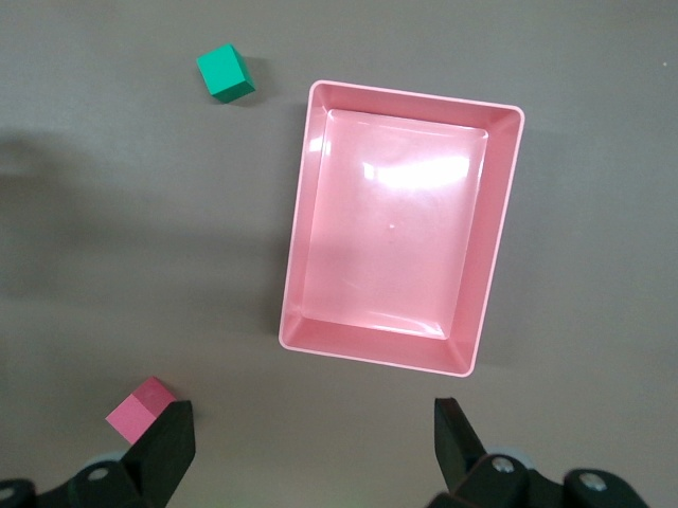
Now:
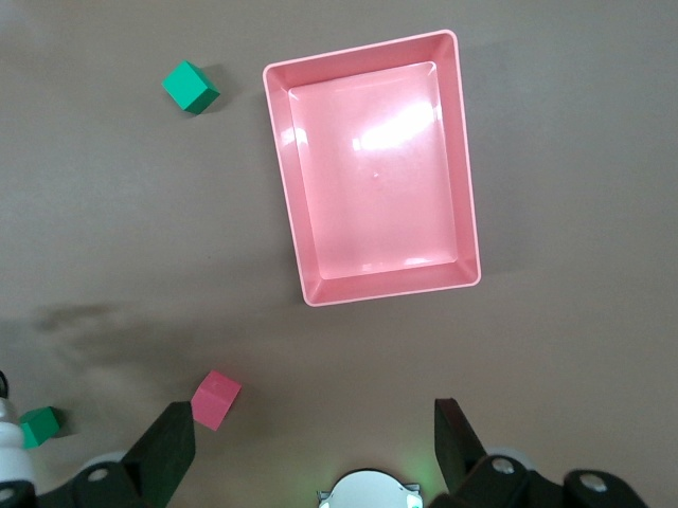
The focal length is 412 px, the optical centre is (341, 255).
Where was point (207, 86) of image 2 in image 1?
[244, 78]
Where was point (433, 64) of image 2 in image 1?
[486, 133]
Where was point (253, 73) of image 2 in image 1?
[297, 81]
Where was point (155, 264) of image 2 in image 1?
[125, 244]
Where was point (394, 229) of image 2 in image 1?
[393, 287]
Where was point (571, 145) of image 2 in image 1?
[596, 258]
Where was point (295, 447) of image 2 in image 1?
[215, 484]
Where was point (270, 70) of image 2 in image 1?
[320, 85]
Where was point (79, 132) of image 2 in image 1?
[88, 79]
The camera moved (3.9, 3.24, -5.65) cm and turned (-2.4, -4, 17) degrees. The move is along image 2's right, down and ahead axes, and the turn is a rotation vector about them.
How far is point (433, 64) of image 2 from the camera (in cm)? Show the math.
In image 1: (486, 133)
Lens distortion: small
Without the rotation = (486, 133) rotated by (2.4, 4, -17) degrees = (474, 68)
Shift in x = 474 - 433 = 41 px
Pixels from centre = 474 - 341 = 133 px
Depth = (focal length * move right - pixels from centre * move ahead) / shift = (412 * 3.9 - 133 * (-5.65)) / 41 = (1606.8 - (-751.45)) / 41 = 2358.25 / 41 = 57.5 cm
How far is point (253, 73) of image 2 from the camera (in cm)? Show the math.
In image 1: (297, 81)
Lens distortion: small
Without the rotation = (297, 81) rotated by (2.4, 4, -17) degrees = (273, 79)
Shift in x = 273 - 253 = 20 px
Pixels from centre = 273 - 341 = -68 px
Depth = (focal length * move right - pixels from centre * move ahead) / shift = (412 * 3.9 - (-68) * (-5.65)) / 20 = (1606.8 - 384.2) / 20 = 1222.6 / 20 = 61.1 cm
